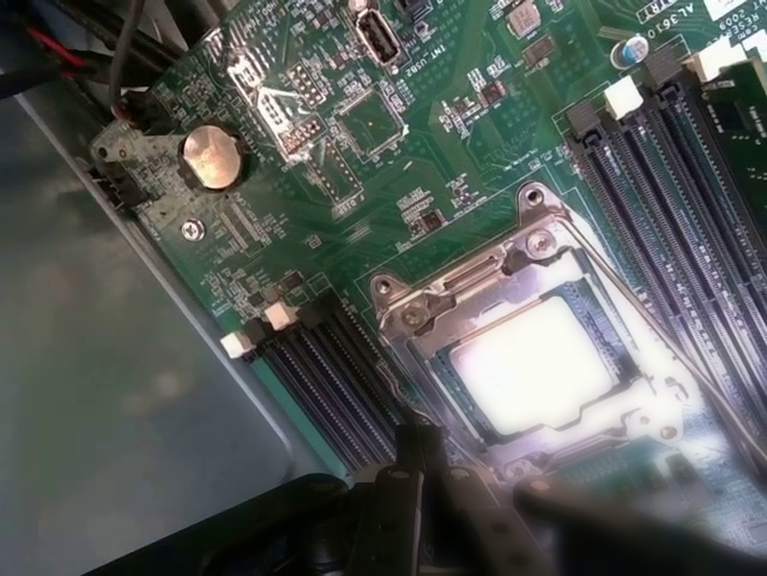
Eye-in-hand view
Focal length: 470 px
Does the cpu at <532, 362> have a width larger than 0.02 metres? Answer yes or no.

yes

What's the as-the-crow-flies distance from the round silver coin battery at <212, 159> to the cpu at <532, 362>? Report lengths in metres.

Straight line: 0.123 metres.

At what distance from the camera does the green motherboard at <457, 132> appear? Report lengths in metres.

I'd estimate 0.141 metres.

